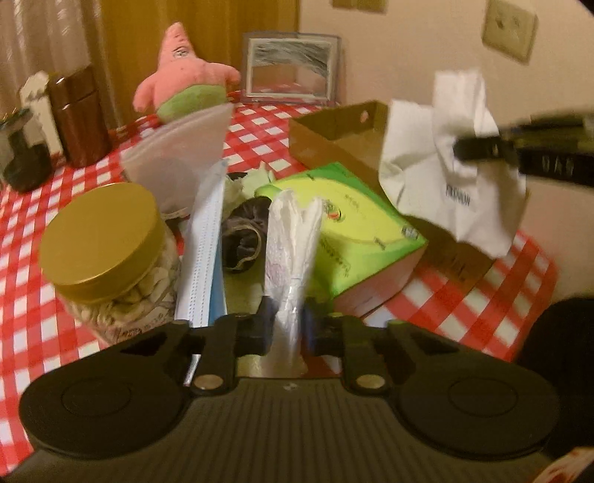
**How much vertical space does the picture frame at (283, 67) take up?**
Roughly 161 mm.

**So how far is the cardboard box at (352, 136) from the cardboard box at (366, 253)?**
Roughly 362 mm.

